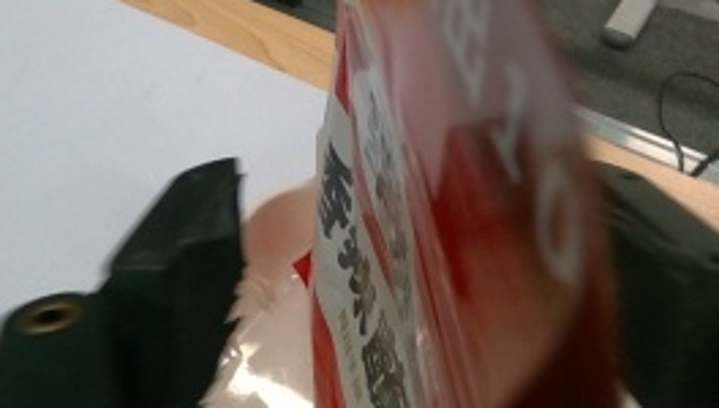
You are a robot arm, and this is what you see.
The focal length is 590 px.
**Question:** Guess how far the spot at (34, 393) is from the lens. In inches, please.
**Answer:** 2.3 in

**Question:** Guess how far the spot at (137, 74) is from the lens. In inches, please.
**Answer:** 14.0 in

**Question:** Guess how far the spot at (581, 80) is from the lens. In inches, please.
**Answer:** 47.5 in

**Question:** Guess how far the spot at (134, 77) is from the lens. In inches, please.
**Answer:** 13.9 in

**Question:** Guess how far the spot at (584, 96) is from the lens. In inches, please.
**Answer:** 46.5 in

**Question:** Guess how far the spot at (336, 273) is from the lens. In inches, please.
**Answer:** 6.9 in

